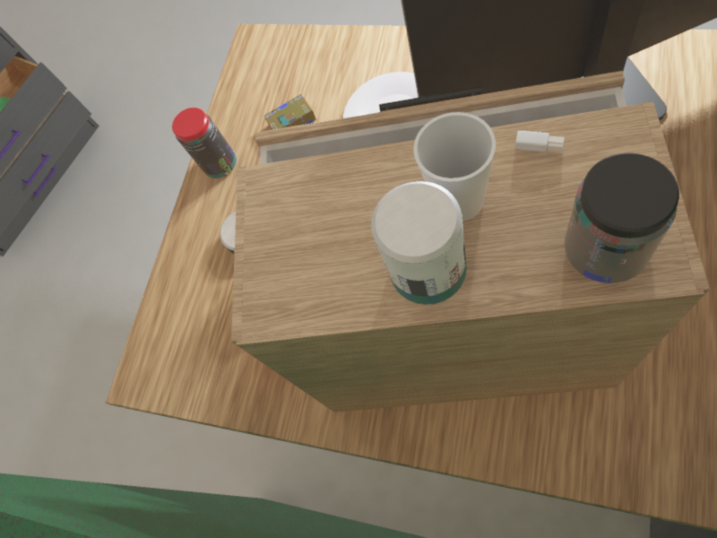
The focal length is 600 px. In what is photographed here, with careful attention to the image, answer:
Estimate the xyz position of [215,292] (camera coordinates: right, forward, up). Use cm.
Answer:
(-26.1, 109.4, -4.3)

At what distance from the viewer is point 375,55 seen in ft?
4.035

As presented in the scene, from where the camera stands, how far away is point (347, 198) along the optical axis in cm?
63.3

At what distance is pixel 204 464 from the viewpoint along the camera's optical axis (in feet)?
6.306

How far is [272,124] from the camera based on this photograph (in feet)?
3.855

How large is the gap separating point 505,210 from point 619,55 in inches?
19.95

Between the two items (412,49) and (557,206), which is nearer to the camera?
(557,206)

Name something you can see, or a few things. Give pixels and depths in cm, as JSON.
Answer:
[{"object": "box", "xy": [290, 114], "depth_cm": 117.5}, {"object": "can", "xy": [421, 241], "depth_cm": 47.6}, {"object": "plug", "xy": [538, 142], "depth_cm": 59.8}, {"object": "jar", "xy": [203, 143], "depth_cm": 108.5}]

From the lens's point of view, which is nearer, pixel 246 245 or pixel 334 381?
pixel 246 245

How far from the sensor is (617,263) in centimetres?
49.7

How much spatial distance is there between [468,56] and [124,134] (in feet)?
6.730

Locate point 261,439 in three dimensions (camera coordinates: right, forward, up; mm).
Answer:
(-311, 1916, -545)

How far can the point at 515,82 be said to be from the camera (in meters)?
0.942

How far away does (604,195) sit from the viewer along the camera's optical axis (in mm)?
463

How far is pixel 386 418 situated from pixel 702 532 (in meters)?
0.760

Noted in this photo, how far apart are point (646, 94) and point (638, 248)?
71.9 cm

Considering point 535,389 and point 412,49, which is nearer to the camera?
point 412,49

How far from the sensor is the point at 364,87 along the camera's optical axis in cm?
118.3
